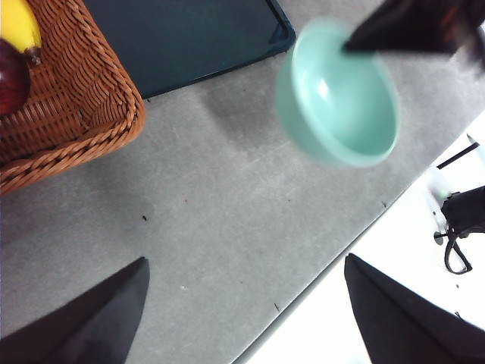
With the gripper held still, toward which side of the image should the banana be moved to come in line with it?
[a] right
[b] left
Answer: [a] right
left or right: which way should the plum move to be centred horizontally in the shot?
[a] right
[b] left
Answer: [a] right
